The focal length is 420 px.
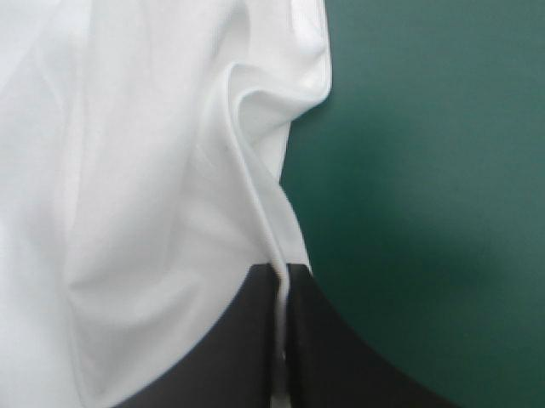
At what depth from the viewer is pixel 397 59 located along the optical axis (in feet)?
0.425

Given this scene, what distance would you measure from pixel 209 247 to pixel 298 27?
0.075 m

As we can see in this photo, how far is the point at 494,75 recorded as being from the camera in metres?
0.126

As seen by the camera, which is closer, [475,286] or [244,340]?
[244,340]

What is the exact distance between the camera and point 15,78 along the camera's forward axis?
0.491 ft

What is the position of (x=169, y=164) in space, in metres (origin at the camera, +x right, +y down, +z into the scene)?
(-0.033, -0.006, 0.134)

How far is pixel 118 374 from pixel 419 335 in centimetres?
10.0

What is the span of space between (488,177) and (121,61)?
0.123 m

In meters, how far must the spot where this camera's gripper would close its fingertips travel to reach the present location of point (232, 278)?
0.018

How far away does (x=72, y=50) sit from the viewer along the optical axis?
0.145 metres

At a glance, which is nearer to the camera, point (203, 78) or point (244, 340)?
point (244, 340)

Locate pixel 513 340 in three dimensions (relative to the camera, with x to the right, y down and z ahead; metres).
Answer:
(0.077, 0.050, 0.135)

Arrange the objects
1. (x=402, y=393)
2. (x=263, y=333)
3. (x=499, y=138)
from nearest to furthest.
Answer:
(x=402, y=393)
(x=263, y=333)
(x=499, y=138)

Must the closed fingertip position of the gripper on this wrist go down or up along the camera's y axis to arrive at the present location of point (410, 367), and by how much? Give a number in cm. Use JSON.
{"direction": "down", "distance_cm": 2.9}

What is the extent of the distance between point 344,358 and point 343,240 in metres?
0.068

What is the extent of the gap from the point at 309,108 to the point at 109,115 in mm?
66

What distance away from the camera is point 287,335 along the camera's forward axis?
0.336 feet

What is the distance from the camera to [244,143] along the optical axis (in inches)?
5.03

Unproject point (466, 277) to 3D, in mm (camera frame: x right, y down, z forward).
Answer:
(62, 30, 135)

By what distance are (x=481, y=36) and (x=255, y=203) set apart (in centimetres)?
8.3

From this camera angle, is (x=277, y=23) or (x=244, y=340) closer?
(x=244, y=340)

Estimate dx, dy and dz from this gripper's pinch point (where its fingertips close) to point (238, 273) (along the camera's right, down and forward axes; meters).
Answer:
(-0.012, -0.004, 0.011)

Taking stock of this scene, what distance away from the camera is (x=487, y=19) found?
0.124 meters

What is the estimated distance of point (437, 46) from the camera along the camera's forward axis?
0.417ft

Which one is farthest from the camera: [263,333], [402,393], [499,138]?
[499,138]

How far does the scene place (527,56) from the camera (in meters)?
0.123

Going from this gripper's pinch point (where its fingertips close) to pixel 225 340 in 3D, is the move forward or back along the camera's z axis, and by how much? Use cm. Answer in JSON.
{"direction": "back", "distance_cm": 4.2}
